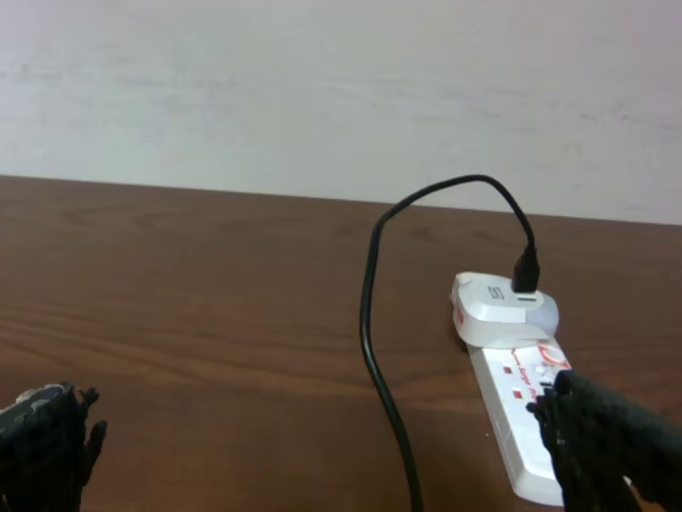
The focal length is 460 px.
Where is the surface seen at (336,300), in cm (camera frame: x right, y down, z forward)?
(-0.6, 4.2, 43.2)

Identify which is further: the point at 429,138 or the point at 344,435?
the point at 429,138

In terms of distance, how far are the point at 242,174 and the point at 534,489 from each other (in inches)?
19.50

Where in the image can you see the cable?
(375, 373)

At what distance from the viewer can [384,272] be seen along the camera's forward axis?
483mm

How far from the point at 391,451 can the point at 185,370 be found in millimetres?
160

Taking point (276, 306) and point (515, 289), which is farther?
point (276, 306)

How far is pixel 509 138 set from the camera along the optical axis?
0.593 meters

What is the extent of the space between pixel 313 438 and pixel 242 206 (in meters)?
0.369

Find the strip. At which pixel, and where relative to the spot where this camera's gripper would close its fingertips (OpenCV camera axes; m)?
(515, 413), offset (0.118, 0.066, 0.209)

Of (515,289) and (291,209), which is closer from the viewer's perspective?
(515,289)

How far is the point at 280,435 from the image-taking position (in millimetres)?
298

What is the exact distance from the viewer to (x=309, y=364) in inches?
14.08

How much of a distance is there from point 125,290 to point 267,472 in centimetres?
23.7

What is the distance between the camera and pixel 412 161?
2.002 ft

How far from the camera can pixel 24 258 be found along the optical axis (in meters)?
0.457

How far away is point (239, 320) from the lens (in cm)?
39.6

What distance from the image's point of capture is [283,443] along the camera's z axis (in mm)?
294

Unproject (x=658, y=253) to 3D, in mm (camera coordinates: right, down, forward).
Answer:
(365, -3, 560)
